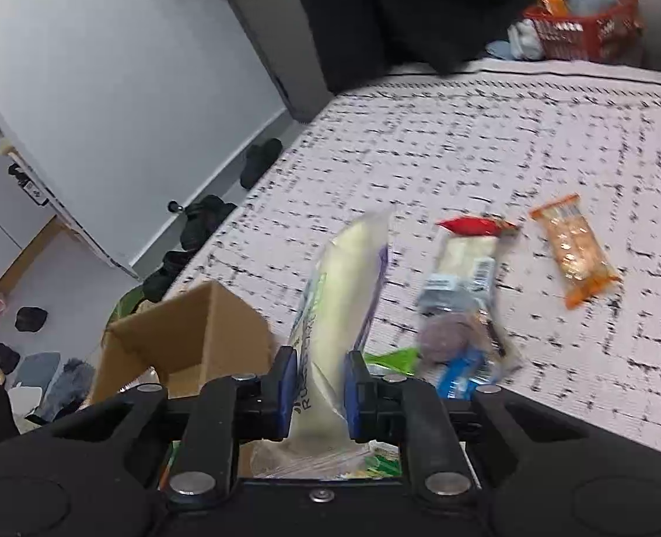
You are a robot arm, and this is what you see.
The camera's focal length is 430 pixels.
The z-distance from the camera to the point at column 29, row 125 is 102 cm.
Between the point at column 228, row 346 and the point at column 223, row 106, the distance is 138 cm.
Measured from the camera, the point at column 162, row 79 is 130 cm away.
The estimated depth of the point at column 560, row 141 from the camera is 41 cm.
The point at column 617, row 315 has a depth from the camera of 27 cm.
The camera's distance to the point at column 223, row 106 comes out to 150 cm.
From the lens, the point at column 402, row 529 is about 5 cm away.
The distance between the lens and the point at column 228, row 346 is 32 cm.
